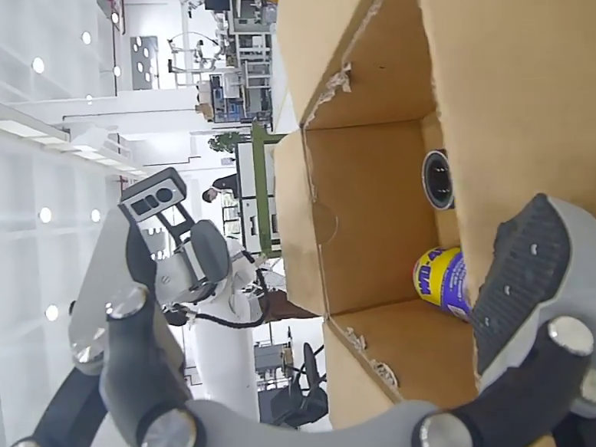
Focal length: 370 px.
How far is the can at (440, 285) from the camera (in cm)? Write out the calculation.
Real size: about 6.0 cm
Opposite edges: (437, 247), (443, 309)
Apparent size = sqrt((443 - 437)^2 + (309 - 247)^2) = 62 px
Distance from the camera = focal length * real size / apparent size = 370 * 6.0 / 62 = 35.8 cm
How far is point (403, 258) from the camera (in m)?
0.443
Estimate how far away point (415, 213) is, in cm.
45.1
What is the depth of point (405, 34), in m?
0.224
